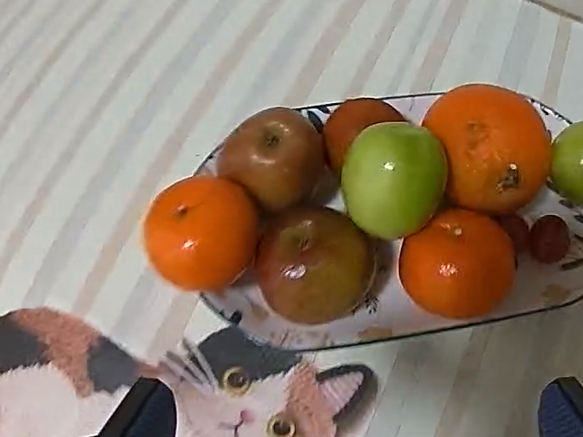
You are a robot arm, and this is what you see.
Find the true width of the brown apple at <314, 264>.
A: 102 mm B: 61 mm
B
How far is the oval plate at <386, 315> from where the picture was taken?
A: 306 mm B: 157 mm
A
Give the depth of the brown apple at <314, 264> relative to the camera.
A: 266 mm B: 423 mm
A
